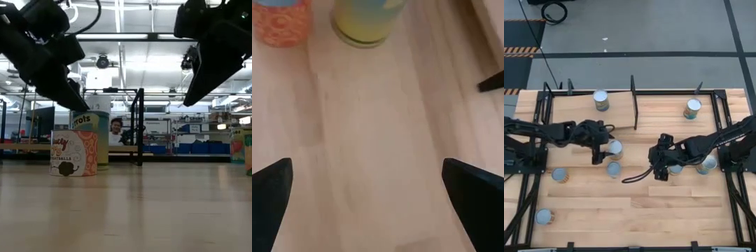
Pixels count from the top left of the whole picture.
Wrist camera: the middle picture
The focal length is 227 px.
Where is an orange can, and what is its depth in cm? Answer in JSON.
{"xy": [278, 20], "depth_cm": 18.8}
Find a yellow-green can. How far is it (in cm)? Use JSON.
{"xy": [369, 21], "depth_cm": 20.5}
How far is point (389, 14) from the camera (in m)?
0.199
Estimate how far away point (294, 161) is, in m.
0.205
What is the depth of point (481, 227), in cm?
8.0
